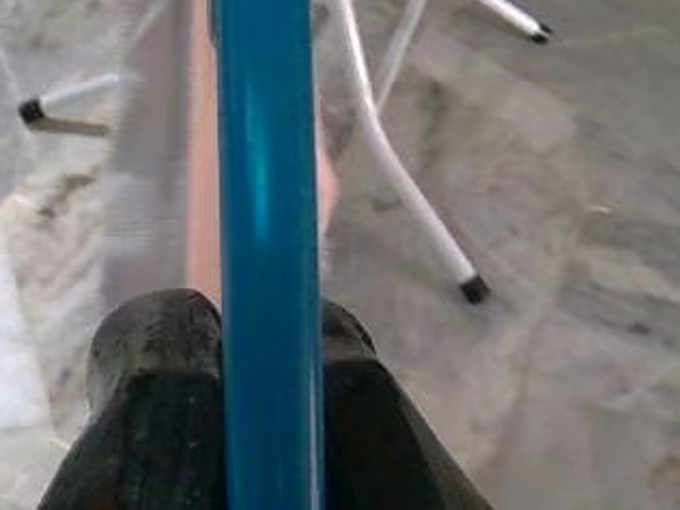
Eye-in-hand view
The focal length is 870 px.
How far is the surface at (x=22, y=140) away from the surface at (x=491, y=358)? Use a full sentence.
Answer: The actual distance between the surface at (x=22, y=140) and the surface at (x=491, y=358) is close to 24.4 inches.
Camera distance of the surface at (x=13, y=93)? Use a full sentence.
Answer: The distance from the camera to the surface at (x=13, y=93) is 43.4 inches.
how far away is the surface at (x=386, y=485) from the surface at (x=13, y=93)
Use a full sentence.
Answer: The distance from the surface at (x=13, y=93) to the surface at (x=386, y=485) is 45.1 inches.
50 inches — is the surface at (x=554, y=336) closer than that to the camera?
Answer: Yes.
